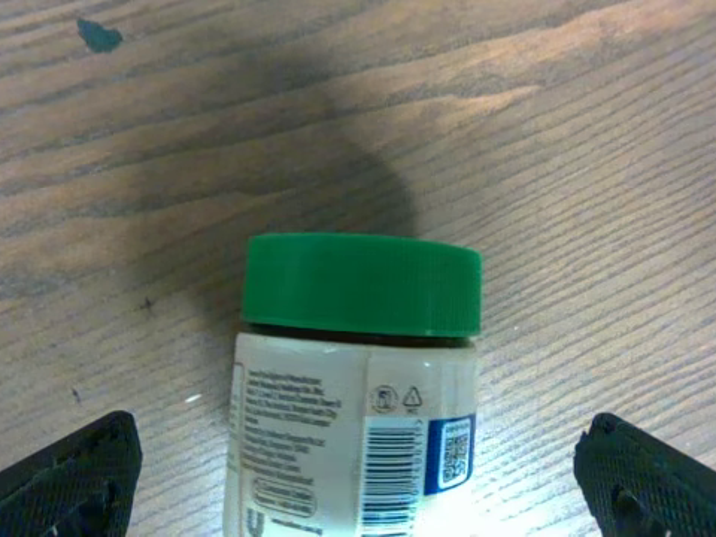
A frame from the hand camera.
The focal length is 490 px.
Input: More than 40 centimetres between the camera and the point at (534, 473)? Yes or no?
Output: no
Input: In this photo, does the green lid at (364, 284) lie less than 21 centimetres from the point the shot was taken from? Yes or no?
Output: yes
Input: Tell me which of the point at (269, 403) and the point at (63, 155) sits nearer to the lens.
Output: the point at (269, 403)
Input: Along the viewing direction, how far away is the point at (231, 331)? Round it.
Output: 17 centimetres
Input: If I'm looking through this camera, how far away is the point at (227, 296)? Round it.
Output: 17 centimetres
